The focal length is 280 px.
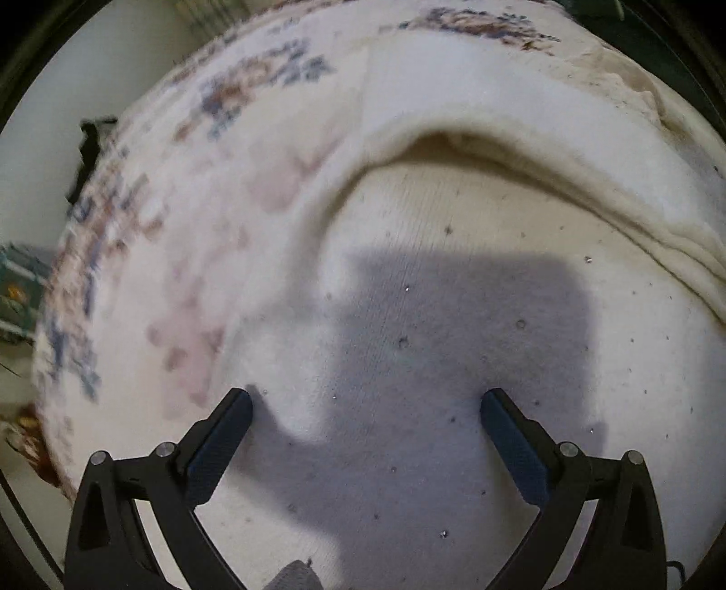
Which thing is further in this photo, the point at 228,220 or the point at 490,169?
the point at 228,220

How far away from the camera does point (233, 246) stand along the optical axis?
6.34 inches

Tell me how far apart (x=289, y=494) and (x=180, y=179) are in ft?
0.906

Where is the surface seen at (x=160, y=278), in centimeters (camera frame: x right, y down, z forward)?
(-15.7, -2.3, 16.9)

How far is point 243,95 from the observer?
231 millimetres

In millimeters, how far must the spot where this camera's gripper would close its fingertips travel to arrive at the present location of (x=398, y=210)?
88

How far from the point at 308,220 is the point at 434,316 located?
8.4cm

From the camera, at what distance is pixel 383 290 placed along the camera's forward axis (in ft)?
0.420

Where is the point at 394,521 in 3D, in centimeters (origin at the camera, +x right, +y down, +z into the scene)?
(1.2, 9.2, 9.4)

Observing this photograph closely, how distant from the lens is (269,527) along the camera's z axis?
99 millimetres

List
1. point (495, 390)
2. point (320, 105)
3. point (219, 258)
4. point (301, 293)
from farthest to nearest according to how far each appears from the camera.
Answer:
point (320, 105), point (219, 258), point (301, 293), point (495, 390)

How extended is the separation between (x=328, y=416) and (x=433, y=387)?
1.85 inches

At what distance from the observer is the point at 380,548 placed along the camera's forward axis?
90 millimetres

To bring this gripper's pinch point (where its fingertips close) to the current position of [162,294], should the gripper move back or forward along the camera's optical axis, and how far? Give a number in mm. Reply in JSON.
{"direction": "forward", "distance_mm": 34}

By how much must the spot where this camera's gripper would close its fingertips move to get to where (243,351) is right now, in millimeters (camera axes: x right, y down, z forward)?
(-63, -13, 3)

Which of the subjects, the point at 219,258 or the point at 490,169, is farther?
the point at 219,258

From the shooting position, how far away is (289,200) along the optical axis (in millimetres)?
160

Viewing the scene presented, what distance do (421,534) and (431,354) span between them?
0.271 ft

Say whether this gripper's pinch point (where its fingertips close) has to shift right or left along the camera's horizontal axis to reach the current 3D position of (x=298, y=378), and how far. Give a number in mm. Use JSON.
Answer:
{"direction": "left", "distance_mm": 31}

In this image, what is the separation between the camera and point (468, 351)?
0.373ft

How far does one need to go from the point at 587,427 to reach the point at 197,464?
0.159 meters

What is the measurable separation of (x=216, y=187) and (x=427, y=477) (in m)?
0.237

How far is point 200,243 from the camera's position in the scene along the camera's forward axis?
169 millimetres

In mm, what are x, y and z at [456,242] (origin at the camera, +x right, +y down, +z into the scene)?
(44, -32, 128)

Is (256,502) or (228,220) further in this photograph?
(228,220)

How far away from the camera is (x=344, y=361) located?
4.77 inches

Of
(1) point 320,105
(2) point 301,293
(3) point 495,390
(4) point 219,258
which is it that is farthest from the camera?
(1) point 320,105
